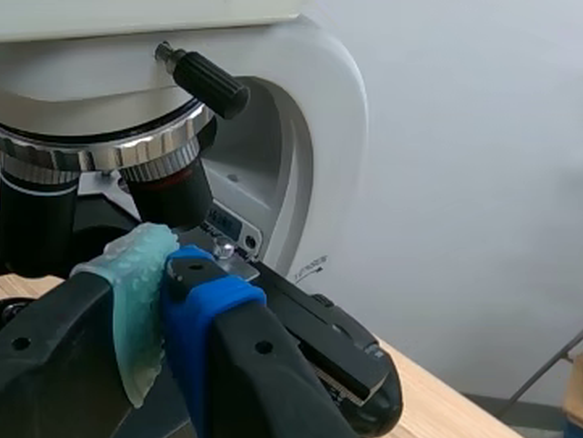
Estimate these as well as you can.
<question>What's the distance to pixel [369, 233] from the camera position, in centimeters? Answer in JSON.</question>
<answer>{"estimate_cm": 138}</answer>
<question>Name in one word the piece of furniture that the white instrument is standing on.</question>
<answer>Table</answer>
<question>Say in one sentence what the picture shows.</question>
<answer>The picture shows a two-fingered gripper close to the lenses and stage of a white microscope.</answer>
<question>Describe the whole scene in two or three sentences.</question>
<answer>A white microscope with black objective lenses stands on a light wooden table against a pale wall. In front of it, a black gripper with one teal, bumpy fingertip and one blue-wrapped finger reaches toward the stage area.</answer>
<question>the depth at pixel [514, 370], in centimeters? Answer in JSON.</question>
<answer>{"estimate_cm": 146}</answer>
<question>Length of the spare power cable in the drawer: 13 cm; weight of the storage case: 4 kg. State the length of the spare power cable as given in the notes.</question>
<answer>13 cm</answer>
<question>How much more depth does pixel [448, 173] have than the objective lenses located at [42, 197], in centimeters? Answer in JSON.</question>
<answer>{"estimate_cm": 111}</answer>
